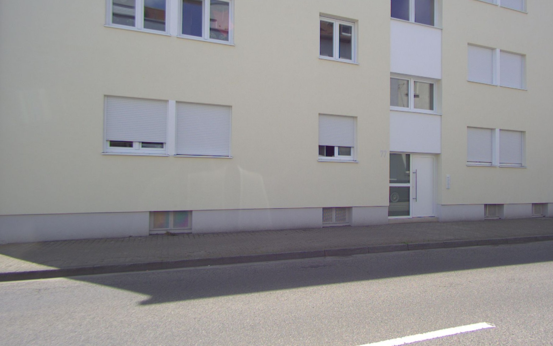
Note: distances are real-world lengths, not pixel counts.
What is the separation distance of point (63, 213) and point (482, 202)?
1277 cm

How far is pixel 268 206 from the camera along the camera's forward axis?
28.3 ft

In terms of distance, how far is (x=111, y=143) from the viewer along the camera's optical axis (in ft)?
24.3

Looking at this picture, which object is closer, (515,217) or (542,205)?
(515,217)

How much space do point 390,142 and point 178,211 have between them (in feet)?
21.2

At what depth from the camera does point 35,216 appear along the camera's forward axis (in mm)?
6995

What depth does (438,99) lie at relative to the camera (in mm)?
10439

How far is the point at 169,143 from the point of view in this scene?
25.6 ft

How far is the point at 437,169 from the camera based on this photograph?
1046cm

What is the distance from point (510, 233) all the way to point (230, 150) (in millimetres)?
7361

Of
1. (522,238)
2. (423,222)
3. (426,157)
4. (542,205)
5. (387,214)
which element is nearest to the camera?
(522,238)

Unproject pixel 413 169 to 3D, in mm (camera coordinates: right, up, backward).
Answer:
(4452, 96, -10325)

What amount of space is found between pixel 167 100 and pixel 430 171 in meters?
8.37

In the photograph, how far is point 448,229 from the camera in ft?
25.8

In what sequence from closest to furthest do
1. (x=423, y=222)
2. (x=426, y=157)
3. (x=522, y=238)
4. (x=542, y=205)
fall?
(x=522, y=238) → (x=423, y=222) → (x=426, y=157) → (x=542, y=205)

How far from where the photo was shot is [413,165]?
10324 millimetres

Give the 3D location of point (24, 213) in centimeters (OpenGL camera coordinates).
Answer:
(-520, -80, -696)

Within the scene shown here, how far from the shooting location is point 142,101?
7.68 meters

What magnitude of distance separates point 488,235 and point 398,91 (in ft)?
21.5

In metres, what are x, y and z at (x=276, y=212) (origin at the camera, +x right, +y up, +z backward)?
(-0.01, -1.00, -8.66)

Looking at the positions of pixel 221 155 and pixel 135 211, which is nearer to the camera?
pixel 135 211

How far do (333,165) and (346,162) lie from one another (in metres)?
0.42
